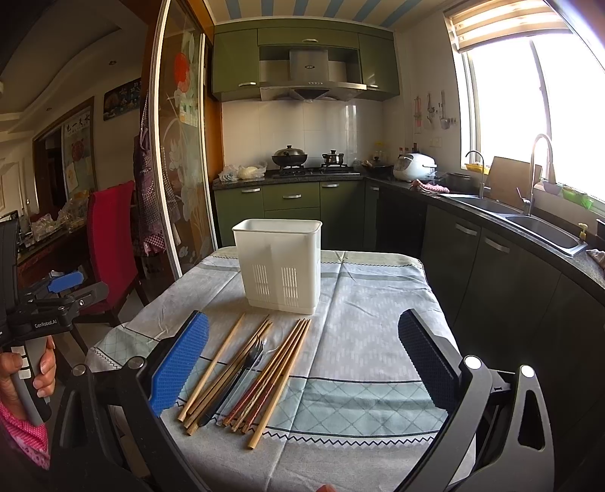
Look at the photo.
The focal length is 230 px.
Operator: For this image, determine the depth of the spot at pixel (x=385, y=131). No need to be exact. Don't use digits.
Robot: Two thousand one hundred sixty-nine millimetres.
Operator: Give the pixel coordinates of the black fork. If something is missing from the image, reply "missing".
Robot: (x=250, y=363)
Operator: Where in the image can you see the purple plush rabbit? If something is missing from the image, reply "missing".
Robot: missing
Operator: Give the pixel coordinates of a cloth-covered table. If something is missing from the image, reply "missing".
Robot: (x=370, y=325)
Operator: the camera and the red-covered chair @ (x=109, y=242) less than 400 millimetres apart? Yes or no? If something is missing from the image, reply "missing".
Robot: No.
